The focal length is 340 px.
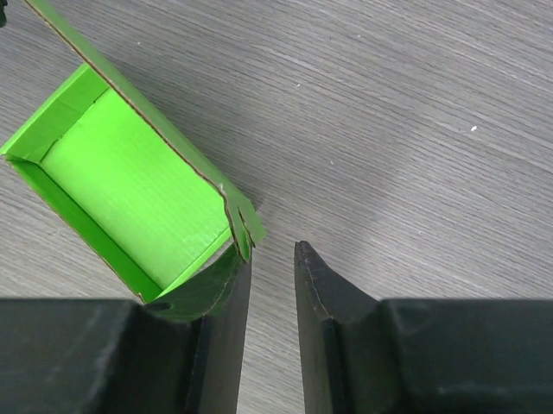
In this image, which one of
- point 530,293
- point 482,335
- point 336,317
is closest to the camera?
point 482,335

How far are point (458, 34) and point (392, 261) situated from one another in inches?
5.86

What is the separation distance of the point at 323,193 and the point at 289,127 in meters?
0.047

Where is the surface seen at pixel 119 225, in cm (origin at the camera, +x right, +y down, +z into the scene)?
(-10.1, 1.2, 21.4)

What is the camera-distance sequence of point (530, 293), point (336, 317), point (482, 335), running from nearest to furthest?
point (482, 335) < point (336, 317) < point (530, 293)

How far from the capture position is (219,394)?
7.6 cm

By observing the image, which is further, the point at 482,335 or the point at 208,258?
the point at 208,258

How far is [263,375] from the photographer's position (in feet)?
0.699

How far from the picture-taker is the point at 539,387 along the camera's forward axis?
0.098 feet

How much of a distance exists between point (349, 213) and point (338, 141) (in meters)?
0.046

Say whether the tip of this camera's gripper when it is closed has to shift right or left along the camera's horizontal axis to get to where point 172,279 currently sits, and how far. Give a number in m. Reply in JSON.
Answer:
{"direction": "left", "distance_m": 0.064}

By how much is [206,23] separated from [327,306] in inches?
8.06

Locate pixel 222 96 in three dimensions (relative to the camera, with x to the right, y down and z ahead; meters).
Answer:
(-0.035, -0.070, 0.214)

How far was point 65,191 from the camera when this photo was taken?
0.702ft

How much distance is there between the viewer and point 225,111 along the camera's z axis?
0.214 metres

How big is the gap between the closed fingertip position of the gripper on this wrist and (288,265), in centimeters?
6.7

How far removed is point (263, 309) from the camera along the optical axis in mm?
213

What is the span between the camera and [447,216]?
0.210 metres

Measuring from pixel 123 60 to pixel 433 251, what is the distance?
23.1cm

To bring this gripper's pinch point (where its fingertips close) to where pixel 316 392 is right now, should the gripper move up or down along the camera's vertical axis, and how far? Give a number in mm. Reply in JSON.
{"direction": "down", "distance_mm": 23}

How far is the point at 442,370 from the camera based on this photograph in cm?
3.1

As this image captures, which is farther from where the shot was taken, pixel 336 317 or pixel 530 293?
pixel 530 293

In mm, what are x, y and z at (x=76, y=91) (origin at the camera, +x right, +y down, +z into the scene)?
(-120, -68, 199)

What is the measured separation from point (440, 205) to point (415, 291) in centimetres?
5.6

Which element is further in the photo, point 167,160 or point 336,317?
point 167,160

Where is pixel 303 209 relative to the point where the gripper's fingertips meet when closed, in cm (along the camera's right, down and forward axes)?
(1.9, -1.6, 6.3)

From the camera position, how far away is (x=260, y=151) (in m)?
0.213
